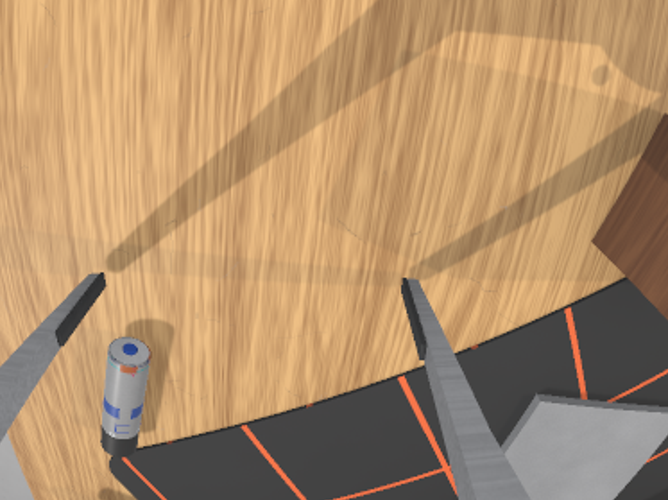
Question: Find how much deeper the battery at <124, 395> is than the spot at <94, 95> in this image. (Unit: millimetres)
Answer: 29

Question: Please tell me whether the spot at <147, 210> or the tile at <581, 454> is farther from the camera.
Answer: tile at <581, 454>

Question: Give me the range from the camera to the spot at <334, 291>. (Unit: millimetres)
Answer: 150

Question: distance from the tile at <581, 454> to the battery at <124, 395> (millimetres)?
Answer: 176

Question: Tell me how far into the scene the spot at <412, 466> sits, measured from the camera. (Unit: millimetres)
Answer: 185

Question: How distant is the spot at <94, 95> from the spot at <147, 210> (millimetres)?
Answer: 36

